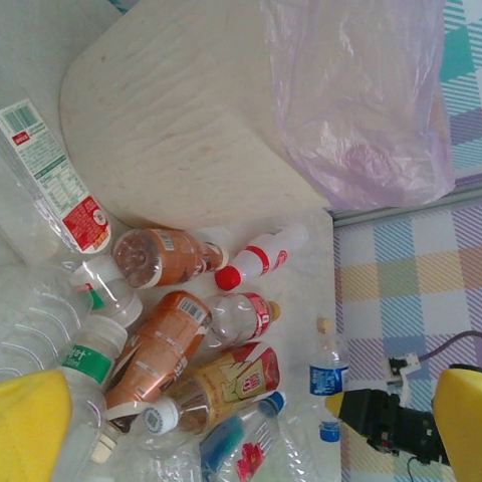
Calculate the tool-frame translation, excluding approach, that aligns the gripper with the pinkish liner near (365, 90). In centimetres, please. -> Right by 6.0 cm, up by 5.4 cm
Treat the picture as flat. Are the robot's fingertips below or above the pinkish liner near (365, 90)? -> Below
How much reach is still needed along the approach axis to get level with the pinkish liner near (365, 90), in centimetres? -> About 15.0 cm
